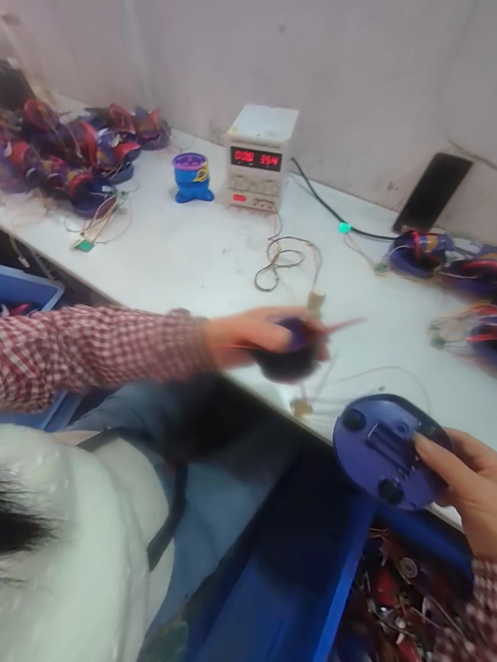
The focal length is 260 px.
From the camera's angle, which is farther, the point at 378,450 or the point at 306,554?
the point at 306,554

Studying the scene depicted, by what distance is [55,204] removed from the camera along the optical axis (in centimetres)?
61.0

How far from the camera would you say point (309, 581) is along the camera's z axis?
1.710 feet

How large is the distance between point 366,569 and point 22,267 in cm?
96.8

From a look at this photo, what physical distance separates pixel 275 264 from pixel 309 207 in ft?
0.762

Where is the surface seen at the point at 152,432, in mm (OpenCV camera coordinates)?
(-192, 202, 516)

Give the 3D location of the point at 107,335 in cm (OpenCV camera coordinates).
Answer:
(-16.1, 0.5, 29.8)

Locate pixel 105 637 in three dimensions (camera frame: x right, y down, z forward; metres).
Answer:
(-0.098, 0.210, 0.178)

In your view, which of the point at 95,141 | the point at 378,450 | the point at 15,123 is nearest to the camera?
the point at 378,450

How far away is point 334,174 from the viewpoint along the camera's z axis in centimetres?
67.1

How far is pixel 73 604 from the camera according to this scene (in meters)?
0.189

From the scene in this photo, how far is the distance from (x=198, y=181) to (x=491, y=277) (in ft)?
2.051

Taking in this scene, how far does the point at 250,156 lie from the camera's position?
1.752 feet

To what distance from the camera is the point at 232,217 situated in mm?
625

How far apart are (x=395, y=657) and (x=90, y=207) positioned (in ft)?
3.311

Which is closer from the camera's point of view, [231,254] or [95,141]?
[231,254]

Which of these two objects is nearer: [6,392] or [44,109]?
[6,392]

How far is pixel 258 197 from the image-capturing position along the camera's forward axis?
605 mm

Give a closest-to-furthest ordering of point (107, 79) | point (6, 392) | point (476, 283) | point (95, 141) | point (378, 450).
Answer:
point (6, 392), point (378, 450), point (476, 283), point (95, 141), point (107, 79)

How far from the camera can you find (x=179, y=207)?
2.081 feet

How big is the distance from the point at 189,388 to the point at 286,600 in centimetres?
49.3

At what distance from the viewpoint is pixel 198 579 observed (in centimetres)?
40.8

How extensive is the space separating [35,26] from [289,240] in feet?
3.616
